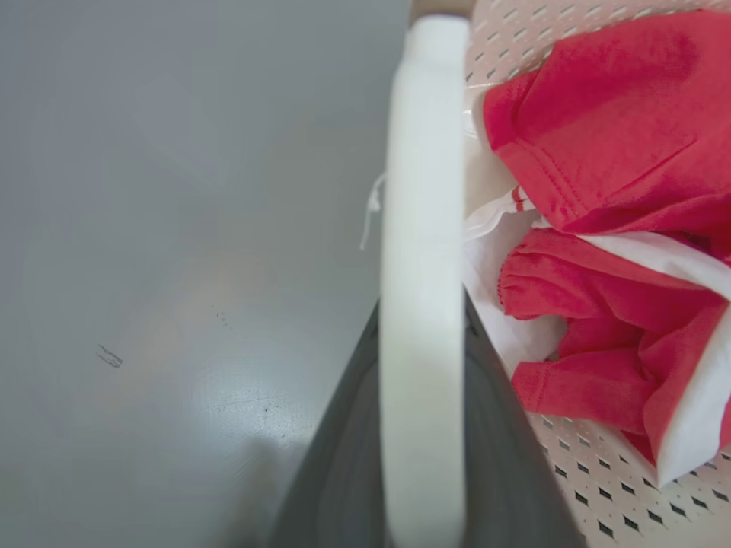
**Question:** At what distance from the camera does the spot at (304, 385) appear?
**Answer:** ~37.5 centimetres

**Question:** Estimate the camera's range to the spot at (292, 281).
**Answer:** ~36.6 centimetres

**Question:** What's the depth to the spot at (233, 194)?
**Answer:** ~34.6 centimetres

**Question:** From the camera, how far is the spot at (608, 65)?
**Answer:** ~12.5 centimetres

